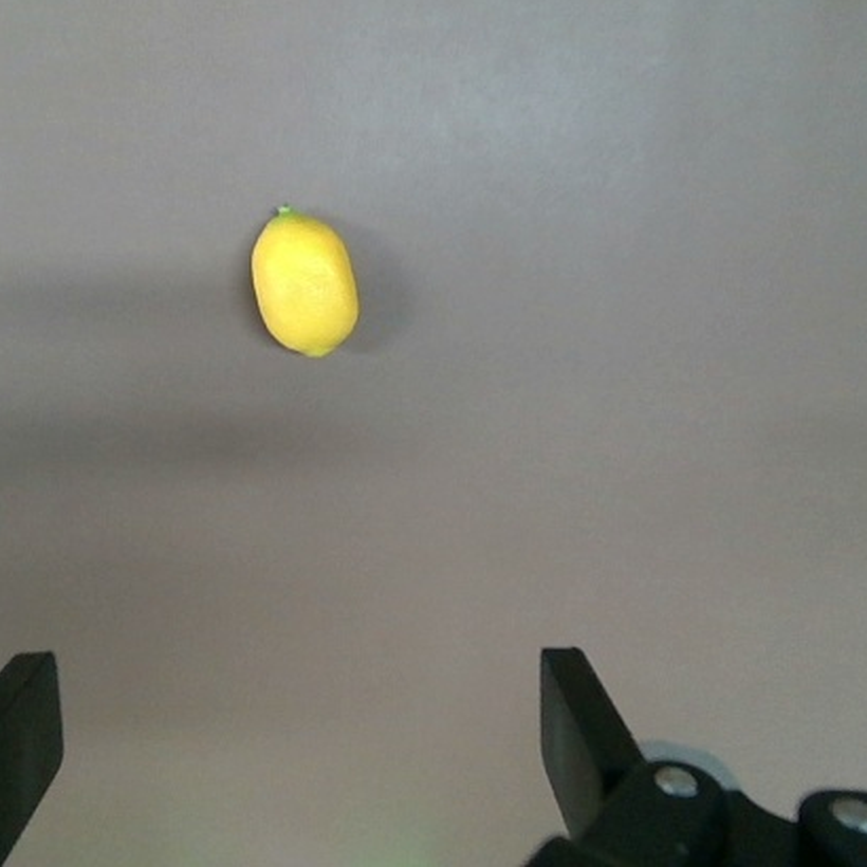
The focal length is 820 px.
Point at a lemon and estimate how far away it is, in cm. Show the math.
Location: (301, 263)
Edge pixels: (289, 206), (319, 356)
Size in pixels = √((319 − 289)² + (356 − 206)²) = 153 px
True size ≈ 9.2 cm
Distance = focal length × true size / size in pixels = 820 × 9.2 / 153 = 49.3 cm
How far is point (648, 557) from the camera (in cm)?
56.5
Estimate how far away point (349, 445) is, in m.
0.55
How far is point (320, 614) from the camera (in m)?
0.57
